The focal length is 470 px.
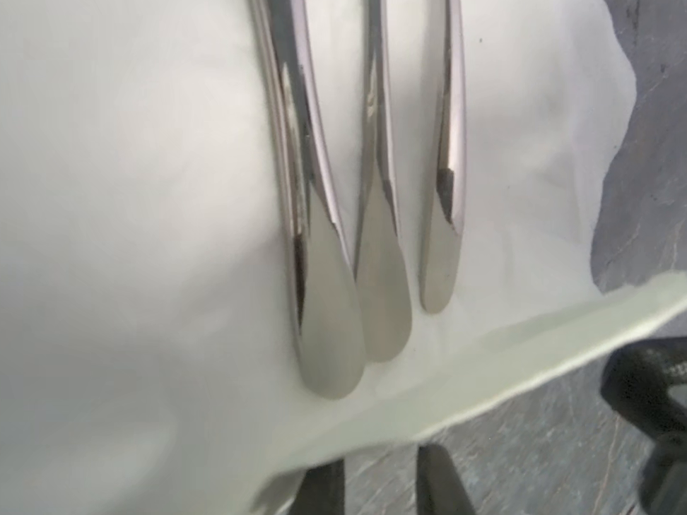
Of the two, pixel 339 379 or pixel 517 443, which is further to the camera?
pixel 517 443

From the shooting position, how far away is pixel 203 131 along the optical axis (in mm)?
87

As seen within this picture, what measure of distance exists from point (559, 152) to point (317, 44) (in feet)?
0.325

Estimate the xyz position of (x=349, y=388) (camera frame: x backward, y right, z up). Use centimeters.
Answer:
(-12.1, 0.2, -2.9)

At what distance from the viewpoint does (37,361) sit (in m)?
0.080

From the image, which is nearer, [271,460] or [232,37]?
[232,37]

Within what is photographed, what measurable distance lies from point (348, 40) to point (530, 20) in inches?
2.67

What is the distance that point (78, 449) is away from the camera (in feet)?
0.287

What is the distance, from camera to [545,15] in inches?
5.38

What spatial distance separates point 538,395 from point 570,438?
0.130 ft

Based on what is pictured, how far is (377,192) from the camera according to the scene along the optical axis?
11.3cm

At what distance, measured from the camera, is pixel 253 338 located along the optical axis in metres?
0.102

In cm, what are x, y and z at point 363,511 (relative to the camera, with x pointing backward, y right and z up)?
(-13.8, 0.6, -6.4)

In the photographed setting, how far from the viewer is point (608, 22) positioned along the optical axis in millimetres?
160

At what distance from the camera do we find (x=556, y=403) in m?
0.195

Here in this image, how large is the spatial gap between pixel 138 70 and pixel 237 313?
0.046m

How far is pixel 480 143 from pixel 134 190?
0.091m

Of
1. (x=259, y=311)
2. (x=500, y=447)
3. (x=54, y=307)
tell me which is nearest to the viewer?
(x=54, y=307)

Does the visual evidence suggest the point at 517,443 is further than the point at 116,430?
Yes

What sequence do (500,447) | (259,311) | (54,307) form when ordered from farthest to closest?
(500,447)
(259,311)
(54,307)

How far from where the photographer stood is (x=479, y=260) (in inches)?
5.59

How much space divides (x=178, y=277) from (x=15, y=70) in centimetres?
3.9

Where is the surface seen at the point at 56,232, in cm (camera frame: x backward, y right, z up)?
(-7.7, -4.5, 0.4)
